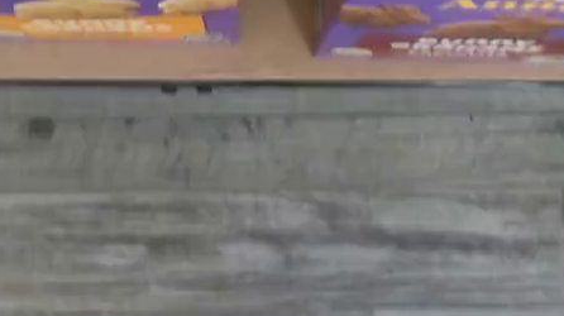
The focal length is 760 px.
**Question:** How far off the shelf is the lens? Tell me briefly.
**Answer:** It's 425 millimetres up.

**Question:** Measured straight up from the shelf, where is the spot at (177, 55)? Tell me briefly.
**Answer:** Its height is 0 millimetres.

